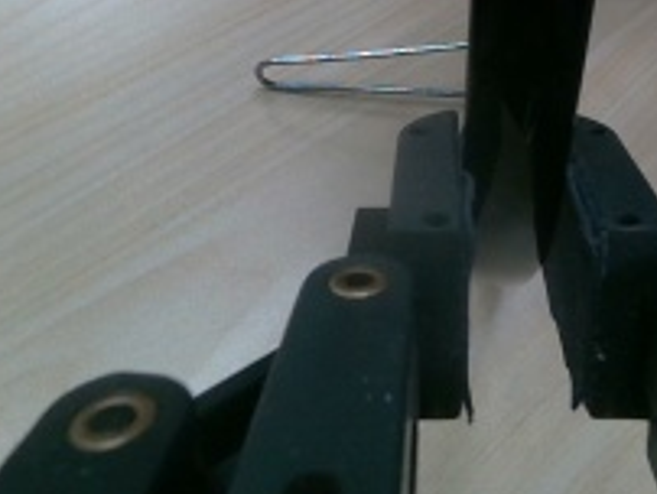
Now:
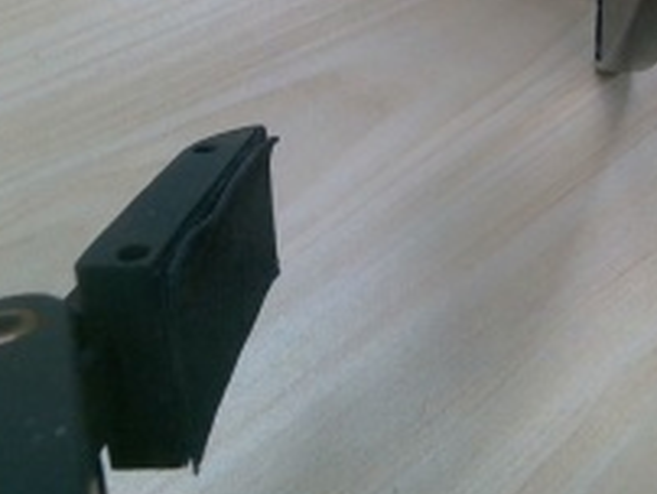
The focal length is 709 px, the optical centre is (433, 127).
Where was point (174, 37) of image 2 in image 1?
[39, 222]
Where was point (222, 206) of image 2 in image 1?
on the gripper
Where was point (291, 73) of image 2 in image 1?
[168, 248]
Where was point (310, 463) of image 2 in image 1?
out of view
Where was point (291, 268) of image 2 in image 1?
hidden
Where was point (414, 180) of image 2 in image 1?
hidden
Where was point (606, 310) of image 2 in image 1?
[504, 469]
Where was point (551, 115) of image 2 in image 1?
hidden
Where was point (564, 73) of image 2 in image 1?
hidden
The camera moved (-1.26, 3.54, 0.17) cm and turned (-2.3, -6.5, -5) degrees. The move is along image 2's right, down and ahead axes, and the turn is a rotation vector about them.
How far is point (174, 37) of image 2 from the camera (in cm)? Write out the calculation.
In image 1: (39, 222)
Lens distortion: small
Without the rotation = (39, 222) rotated by (2.3, 6.5, 5) degrees = (134, 160)
Parallax in y = 160 - 37 = 123 px
Pixels from centre = 160 - 127 = 33 px
Depth = (focal length * move down - pixels from centre * move ahead) / parallax = (709 * 3.54 - 33 * 0.17) / 123 = (2509.86 - 5.61) / 123 = 2504.25 / 123 = 20.4 cm
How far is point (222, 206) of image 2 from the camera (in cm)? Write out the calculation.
In image 1: it moves with the camera, so can't triangulate
Depth ~ 8.2 cm
